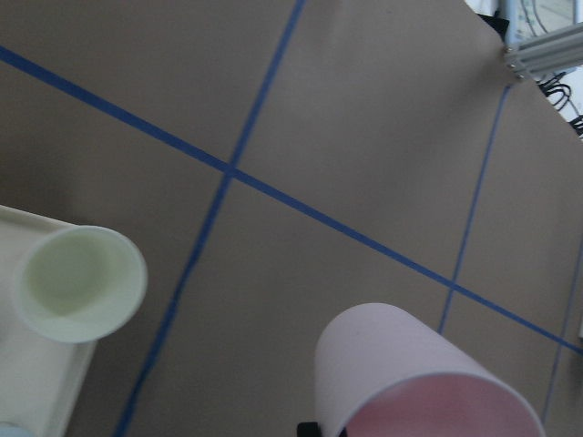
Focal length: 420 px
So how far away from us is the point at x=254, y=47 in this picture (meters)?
About 0.436 meters
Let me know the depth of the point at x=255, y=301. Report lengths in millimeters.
About 443 millimeters
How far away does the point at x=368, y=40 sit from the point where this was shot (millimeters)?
About 525 millimeters
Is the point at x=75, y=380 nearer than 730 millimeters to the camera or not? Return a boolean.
True
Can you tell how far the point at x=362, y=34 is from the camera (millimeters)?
About 519 millimeters
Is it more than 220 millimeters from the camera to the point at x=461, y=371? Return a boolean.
False
